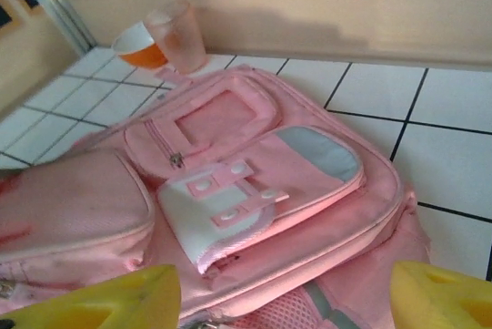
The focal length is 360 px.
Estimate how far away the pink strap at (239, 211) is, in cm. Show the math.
Real size ≈ 5.3 cm
Edge pixels: (215, 224), (281, 191)
Size in pixels = sqrt((281 - 215)^2 + (224 - 191)^2) = 74 px
Distance from the camera = focal length * real size / size in pixels = 360 * 5.3 / 74 = 25.8 cm
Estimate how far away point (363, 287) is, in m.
0.228
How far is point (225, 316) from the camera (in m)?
0.206
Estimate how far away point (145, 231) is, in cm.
23.4
